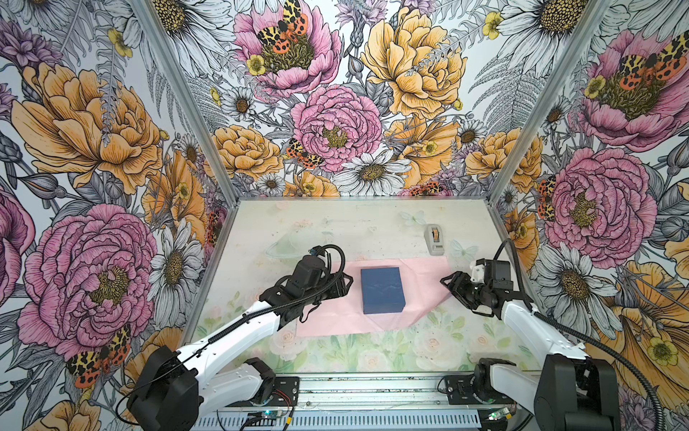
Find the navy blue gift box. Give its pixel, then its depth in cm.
(383, 291), 87.8 cm
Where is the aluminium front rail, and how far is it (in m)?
(317, 393), 0.764 m
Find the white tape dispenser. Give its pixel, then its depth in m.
(434, 233), 1.056 m
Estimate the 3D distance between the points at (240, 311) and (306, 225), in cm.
41.4
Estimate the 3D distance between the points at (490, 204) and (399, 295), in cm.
70.9
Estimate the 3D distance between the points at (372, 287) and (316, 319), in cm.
20.6
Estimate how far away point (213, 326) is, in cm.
87.5
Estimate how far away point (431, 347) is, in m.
0.83
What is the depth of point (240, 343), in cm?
49.2
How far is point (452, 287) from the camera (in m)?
0.81
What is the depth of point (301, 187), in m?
1.25
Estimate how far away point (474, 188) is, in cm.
126.3
